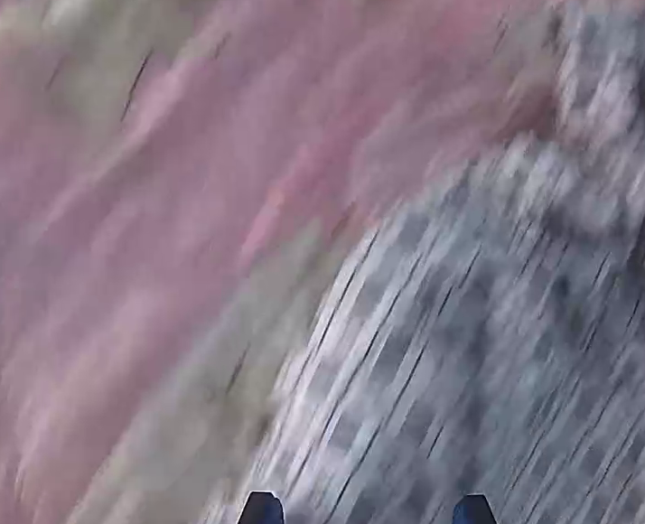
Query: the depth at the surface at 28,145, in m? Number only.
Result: 0.180
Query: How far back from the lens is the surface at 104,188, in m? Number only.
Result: 0.180
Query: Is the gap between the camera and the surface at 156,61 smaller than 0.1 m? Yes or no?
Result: No.
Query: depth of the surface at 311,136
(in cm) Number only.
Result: 19.8
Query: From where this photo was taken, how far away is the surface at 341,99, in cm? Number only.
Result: 20.6
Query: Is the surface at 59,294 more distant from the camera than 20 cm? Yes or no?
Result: No.
